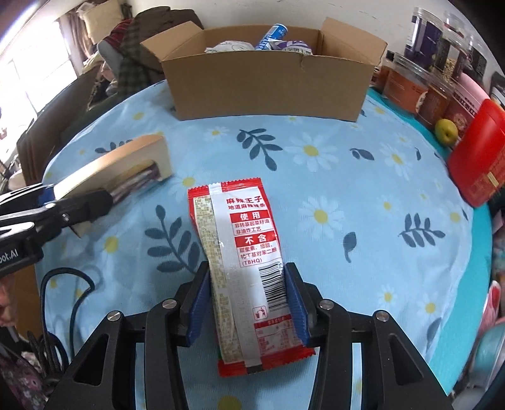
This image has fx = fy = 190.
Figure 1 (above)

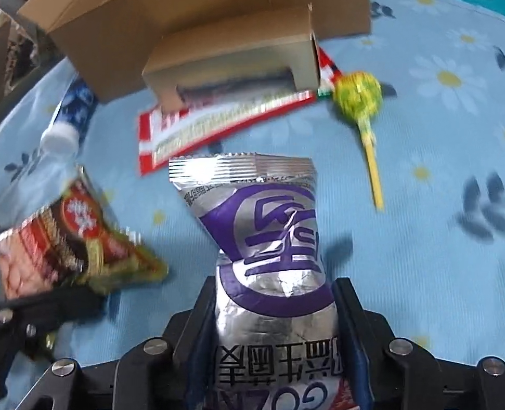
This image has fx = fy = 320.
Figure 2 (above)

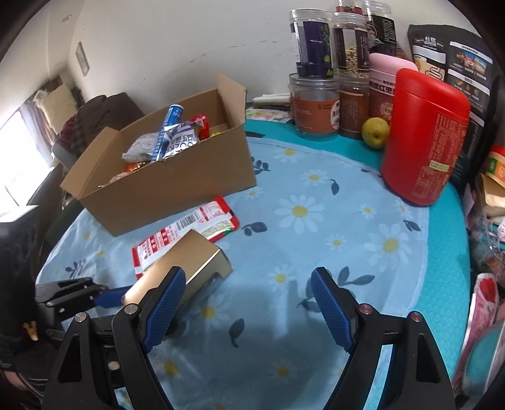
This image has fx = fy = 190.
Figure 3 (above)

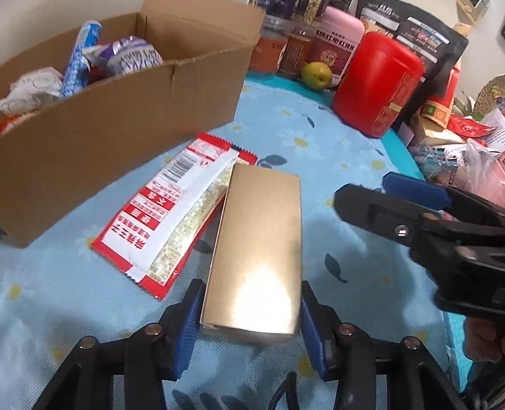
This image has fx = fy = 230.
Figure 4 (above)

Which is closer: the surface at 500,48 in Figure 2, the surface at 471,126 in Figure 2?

the surface at 471,126 in Figure 2

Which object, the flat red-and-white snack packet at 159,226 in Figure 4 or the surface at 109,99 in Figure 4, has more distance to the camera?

the flat red-and-white snack packet at 159,226 in Figure 4

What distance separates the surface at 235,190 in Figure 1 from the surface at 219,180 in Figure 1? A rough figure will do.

1 inch

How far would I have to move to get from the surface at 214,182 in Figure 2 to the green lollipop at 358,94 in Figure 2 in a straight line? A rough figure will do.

4 inches

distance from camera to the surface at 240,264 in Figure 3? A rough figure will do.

7 inches

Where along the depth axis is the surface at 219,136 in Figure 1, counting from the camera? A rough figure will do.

8 inches

